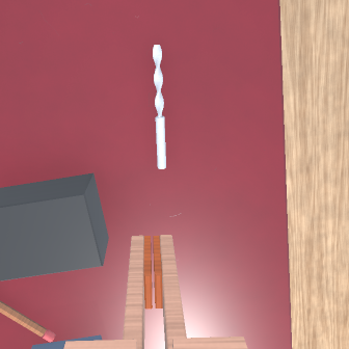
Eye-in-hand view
Prompt: Estimate depth: the block at (x=42, y=228). I need it in centimeters. Leave out the unit.
Response: 20.3

Prompt: Which is nearer to us in this shot, the surface at (x=319, y=271) or the surface at (x=62, y=266)?
Response: surface at (x=62, y=266)

Prompt: Which is nearest the camera out of the pencil at (x=3, y=308) and the surface at (x=84, y=267)?
Response: surface at (x=84, y=267)

